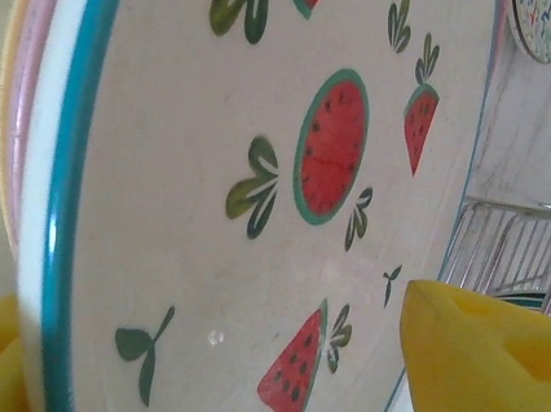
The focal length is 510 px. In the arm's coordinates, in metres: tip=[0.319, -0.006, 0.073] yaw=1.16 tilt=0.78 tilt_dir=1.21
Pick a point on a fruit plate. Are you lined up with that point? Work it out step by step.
Fruit plate: at (250, 158)
Going straight down, the gripper lands at: (207, 263)
Gap right in the picture ≈ 0.017 m
Gap up in the picture ≈ 0.016 m
Picture right, in the arm's axes = (cos(yaw), sin(yaw)) = (cos(1.16), sin(1.16)) = (0.399, 0.917)
Picture up, in the arm's axes = (-sin(yaw), cos(yaw)) = (-0.917, 0.399)
Move = gap right × picture right + gap up × picture up = 0.017 × (0.399, 0.917) + 0.016 × (-0.917, 0.399) = (-0.008, 0.022) m
New position = tip + move = (0.319, -0.006) + (-0.008, 0.022) = (0.311, 0.016) m
Distance to move = √((-0.008)² + 0.022²) = 0.023 m
Lined up (within 0.02 m)? 0.023 ≥ 0.02, so no
